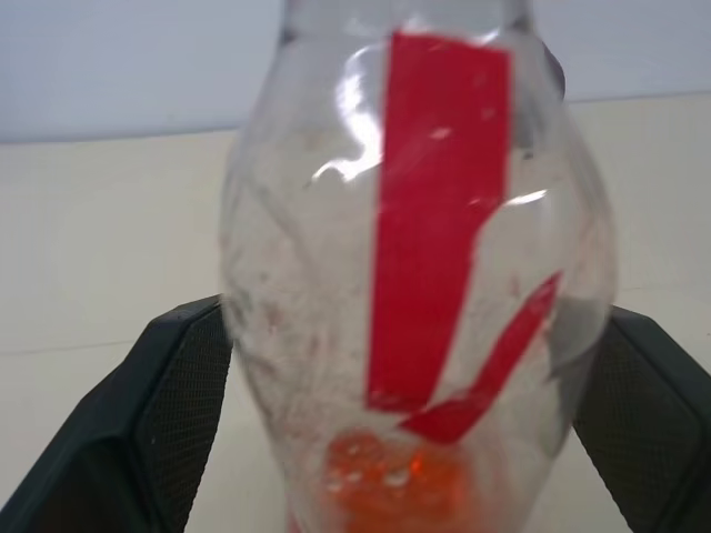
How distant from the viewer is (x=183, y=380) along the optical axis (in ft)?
0.224

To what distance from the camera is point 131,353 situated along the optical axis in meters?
0.069

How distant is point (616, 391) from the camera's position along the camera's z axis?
0.073 meters

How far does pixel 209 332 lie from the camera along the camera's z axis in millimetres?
79

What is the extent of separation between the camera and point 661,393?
65mm

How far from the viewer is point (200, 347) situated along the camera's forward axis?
0.075 metres

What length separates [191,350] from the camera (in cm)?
7.2

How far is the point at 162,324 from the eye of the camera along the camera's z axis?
0.075 meters
